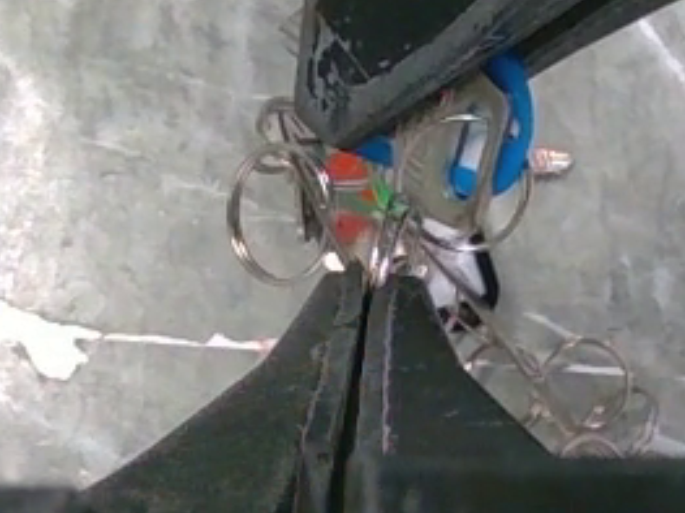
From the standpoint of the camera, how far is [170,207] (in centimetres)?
30.3

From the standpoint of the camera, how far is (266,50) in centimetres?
31.1

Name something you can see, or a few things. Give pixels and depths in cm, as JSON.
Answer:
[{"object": "blue tag", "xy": [519, 108], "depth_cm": 14.7}]

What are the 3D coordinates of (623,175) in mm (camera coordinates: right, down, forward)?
(76, -22, 299)

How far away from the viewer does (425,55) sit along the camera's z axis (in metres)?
0.143

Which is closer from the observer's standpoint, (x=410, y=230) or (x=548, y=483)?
(x=548, y=483)

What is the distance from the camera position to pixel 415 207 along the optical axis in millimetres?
162

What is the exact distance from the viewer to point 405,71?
148 mm

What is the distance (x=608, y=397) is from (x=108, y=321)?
0.129 m

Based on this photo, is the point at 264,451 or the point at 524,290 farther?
the point at 524,290

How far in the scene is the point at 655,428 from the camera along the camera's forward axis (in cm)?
28.4

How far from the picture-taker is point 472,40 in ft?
0.445

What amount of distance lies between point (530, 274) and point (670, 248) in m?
0.038

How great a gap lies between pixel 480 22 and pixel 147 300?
0.183 metres

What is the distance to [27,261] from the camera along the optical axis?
30.1 cm

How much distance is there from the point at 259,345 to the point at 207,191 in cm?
4.3

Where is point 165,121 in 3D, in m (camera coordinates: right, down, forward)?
(-0.047, -0.037, 0.308)

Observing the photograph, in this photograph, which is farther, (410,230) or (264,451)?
(410,230)
